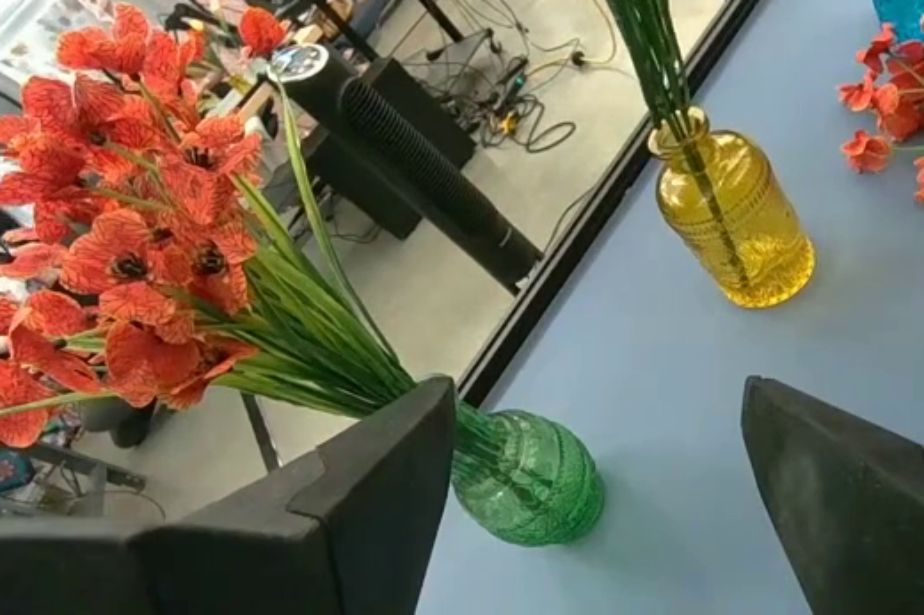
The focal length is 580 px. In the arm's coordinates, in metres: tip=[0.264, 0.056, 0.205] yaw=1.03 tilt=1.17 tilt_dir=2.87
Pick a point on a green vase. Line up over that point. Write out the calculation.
Green vase: pixel (530, 482)
Spot straight below the gripper: below the image
Gap right in the image ≈ -0.125 m
Gap up in the image ≈ 0.076 m
Image right, in the arm's axes = (cos(yaw), sin(yaw)) = (cos(1.03), sin(1.03)) = (0.515, 0.857)
Image up, in the arm's axes = (-sin(yaw), cos(yaw)) = (-0.857, 0.515)
Move = gap right · image right + gap up · image up = -0.125 · (0.515, 0.857) + 0.076 · (-0.857, 0.515) = (-0.130, -0.068) m
Target = tip + move = (0.264, 0.056) + (-0.130, -0.068) = (0.134, -0.012) m
Length of the move = √((-0.130)² + (-0.068)²) = 0.147 m
Lined up to begin with (within 0.02 m)? 0.147 ≥ 0.02, so no
